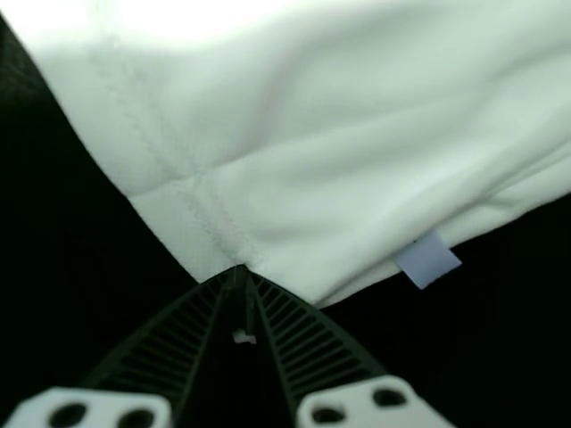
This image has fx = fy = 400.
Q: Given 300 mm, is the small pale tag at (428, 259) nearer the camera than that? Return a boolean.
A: True
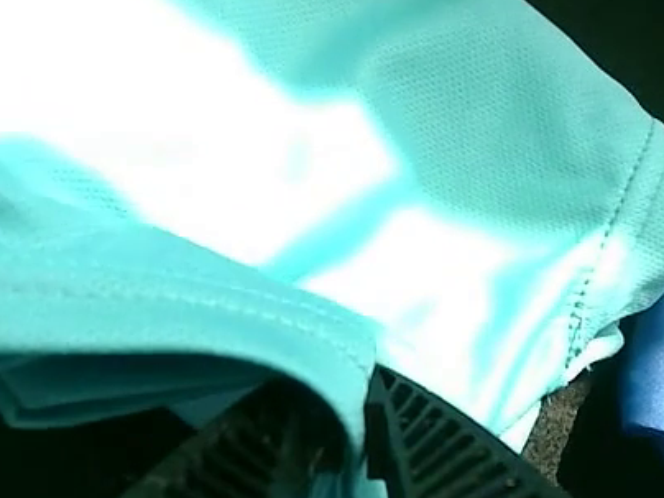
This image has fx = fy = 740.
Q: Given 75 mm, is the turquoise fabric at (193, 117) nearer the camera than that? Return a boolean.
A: False
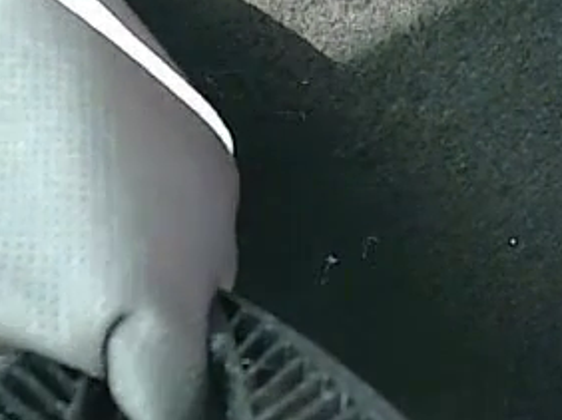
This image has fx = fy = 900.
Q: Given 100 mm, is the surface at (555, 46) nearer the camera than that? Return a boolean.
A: False
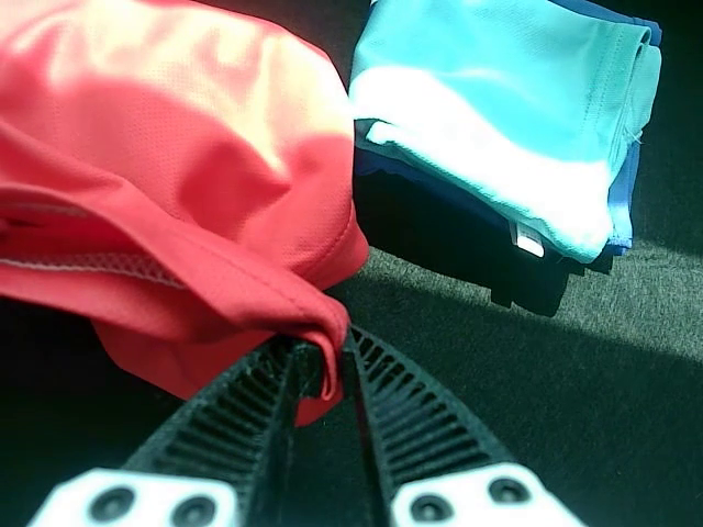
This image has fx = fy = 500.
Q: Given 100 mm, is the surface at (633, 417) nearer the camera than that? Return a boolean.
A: False
